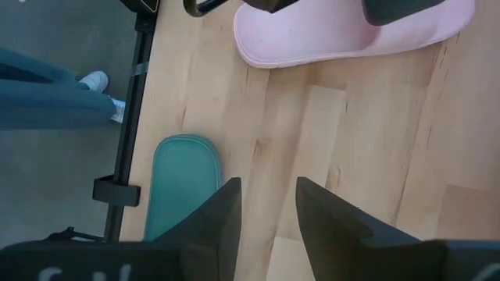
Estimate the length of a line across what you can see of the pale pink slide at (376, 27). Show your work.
Actual size ≈ 26.9 cm
Edges: (235, 37), (469, 21)
Size in the image = sqrt((469 - 235)^2 + (37 - 21)^2) = 235 px
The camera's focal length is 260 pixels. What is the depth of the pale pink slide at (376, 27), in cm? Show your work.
Depth = focal length * actual size / size in the image = 260 * 26.9 / 235 = 29.8 cm
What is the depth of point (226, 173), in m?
0.314
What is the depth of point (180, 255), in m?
0.035
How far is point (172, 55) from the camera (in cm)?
31.3
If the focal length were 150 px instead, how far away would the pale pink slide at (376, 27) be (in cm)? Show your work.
Depth = focal length * actual size / size in the image = 150 * 26.9 / 235 = 17.2 cm
